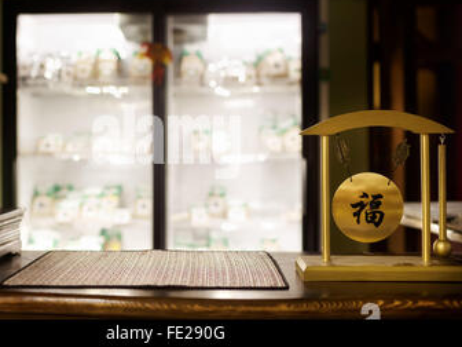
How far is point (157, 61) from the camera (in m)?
2.920
